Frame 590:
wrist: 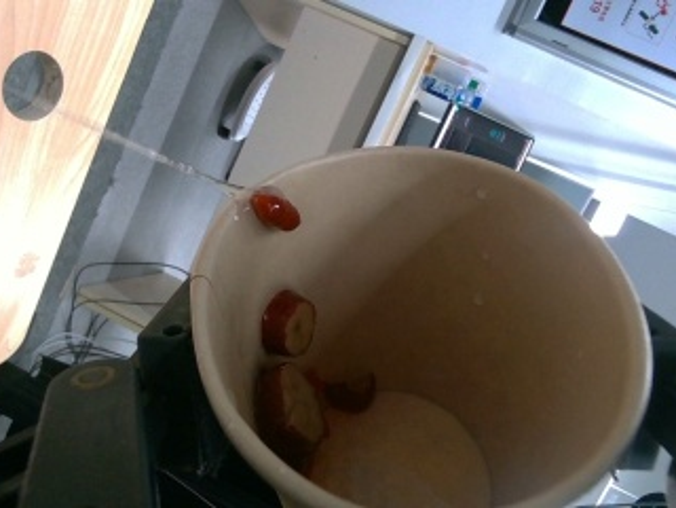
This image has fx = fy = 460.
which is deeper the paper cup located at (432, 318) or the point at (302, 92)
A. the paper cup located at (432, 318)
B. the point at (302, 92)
B

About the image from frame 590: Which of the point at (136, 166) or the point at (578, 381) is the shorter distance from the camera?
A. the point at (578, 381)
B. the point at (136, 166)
A

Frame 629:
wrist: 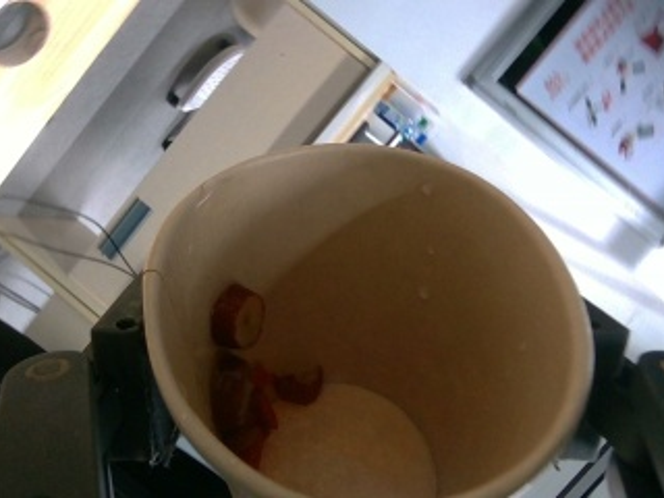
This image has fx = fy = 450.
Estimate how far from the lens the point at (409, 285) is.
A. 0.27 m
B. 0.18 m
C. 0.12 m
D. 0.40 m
C

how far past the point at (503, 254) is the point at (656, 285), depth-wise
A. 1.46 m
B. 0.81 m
A

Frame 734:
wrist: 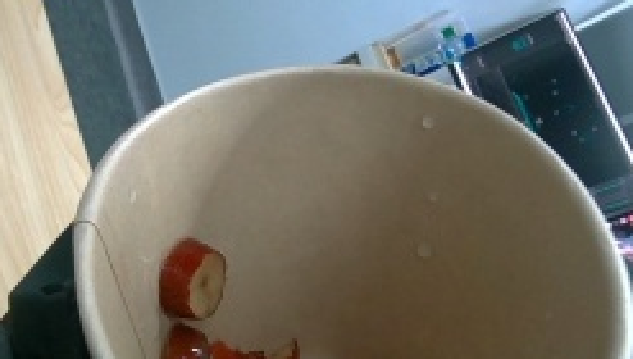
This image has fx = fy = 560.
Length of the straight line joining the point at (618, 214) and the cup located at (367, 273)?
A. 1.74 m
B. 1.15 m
A

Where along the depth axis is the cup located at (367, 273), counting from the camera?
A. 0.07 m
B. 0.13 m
B

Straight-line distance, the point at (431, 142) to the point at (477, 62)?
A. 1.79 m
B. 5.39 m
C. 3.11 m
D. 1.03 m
A

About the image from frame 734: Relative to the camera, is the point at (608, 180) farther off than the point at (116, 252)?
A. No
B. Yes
B

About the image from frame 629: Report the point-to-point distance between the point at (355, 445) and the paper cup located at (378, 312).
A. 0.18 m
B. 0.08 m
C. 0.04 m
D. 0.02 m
C

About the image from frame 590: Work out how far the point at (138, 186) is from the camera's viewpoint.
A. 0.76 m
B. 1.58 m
B

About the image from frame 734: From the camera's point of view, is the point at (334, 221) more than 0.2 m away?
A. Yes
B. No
B

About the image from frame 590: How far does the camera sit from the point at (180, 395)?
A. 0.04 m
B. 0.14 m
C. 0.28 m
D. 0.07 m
D

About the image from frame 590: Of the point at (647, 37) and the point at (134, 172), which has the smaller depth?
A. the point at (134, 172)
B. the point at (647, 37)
B

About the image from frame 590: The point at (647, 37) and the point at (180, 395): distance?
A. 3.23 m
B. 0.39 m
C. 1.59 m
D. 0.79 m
C

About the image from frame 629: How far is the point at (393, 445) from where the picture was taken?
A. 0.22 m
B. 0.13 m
B

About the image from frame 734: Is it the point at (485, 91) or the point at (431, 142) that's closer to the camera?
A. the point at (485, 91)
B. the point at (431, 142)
B

